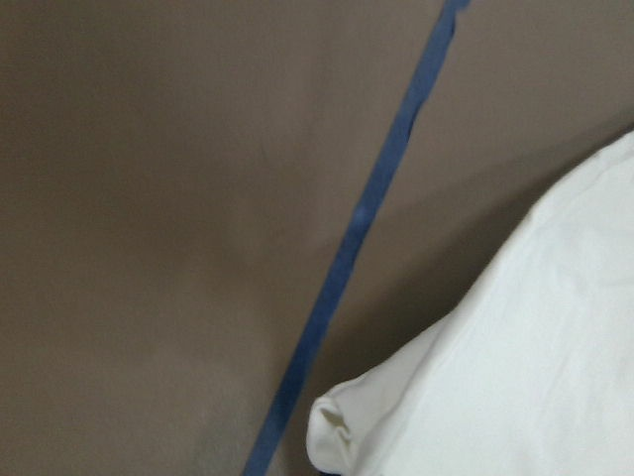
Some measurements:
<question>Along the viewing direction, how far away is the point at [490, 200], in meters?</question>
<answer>0.202 meters</answer>
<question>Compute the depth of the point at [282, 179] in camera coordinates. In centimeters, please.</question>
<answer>17.2 centimeters</answer>
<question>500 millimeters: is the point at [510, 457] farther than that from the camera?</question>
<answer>No</answer>
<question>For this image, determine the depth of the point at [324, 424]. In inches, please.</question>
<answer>7.3 inches</answer>
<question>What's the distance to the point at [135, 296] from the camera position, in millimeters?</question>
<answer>164 millimeters</answer>
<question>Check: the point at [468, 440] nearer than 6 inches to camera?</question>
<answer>No</answer>
